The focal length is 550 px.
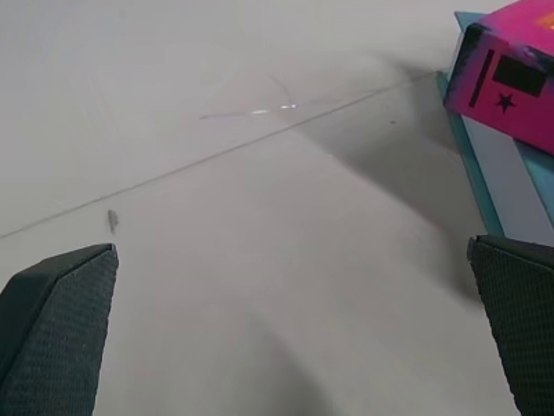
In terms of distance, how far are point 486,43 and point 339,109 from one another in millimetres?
75

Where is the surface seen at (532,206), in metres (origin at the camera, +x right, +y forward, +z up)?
(0.077, 0.170, 0.000)

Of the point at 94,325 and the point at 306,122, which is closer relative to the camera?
the point at 94,325

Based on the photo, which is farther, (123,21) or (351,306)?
(123,21)

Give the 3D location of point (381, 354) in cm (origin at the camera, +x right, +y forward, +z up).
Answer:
(2.7, 14.3, -3.8)

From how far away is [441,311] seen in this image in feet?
0.508

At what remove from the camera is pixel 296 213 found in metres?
0.183

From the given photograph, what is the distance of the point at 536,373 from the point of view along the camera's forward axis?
0.269ft

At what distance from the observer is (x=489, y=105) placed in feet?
0.617

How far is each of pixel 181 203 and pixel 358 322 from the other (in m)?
0.071

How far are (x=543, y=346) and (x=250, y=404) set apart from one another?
0.071 m

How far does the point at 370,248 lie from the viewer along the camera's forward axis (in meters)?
0.173

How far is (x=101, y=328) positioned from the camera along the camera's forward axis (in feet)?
0.300

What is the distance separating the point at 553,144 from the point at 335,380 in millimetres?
105

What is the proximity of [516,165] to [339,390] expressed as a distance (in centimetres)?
10.0

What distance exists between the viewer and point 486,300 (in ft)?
0.324

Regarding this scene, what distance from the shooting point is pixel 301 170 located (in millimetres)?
203

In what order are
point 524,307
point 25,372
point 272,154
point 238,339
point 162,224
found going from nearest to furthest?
point 25,372, point 524,307, point 238,339, point 162,224, point 272,154

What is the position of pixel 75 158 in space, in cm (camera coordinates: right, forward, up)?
(-7.4, 19.6, 1.8)

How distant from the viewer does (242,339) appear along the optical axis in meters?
0.142

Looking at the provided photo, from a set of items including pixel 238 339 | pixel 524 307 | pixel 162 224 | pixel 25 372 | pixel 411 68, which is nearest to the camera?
pixel 25 372

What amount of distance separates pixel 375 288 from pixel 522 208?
0.056 m

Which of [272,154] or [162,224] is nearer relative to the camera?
[162,224]
